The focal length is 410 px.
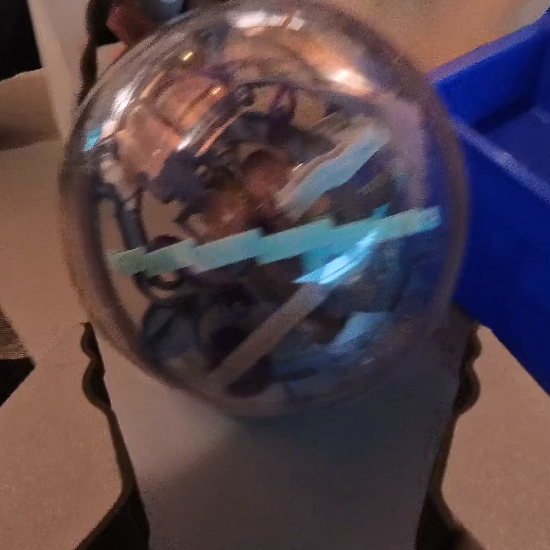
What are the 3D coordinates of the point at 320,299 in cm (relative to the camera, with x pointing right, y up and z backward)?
(1.3, -0.8, -12.3)

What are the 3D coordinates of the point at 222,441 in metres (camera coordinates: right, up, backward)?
(-0.029, -0.091, -0.212)

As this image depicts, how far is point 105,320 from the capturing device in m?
0.14

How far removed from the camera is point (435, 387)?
0.23m

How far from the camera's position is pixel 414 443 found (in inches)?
8.24

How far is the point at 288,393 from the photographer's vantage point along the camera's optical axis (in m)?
0.14

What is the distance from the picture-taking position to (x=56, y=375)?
0.10 m

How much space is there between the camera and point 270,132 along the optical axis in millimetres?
130

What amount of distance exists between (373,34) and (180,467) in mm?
202

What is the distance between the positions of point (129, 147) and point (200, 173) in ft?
0.08

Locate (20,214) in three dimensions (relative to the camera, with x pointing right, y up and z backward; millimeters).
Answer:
(-180, 39, -312)

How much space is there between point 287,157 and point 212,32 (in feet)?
0.16

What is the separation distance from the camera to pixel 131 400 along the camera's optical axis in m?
0.23

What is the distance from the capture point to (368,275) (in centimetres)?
12.5

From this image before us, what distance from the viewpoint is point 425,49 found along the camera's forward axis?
42.2 centimetres
